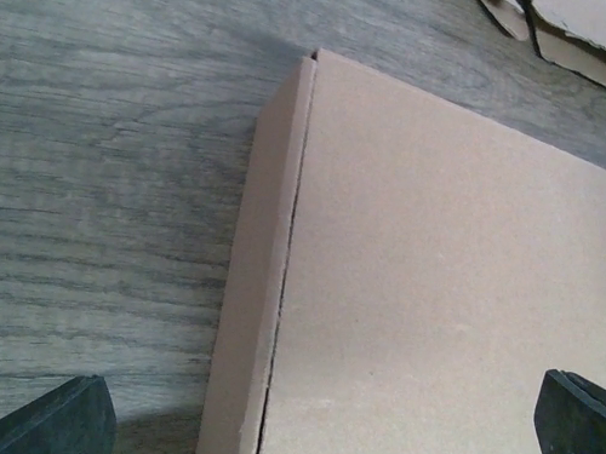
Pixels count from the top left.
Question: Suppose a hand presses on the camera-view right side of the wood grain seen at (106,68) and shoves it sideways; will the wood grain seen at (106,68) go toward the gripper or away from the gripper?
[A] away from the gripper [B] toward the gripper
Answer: A

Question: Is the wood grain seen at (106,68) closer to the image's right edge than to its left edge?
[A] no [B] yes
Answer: A

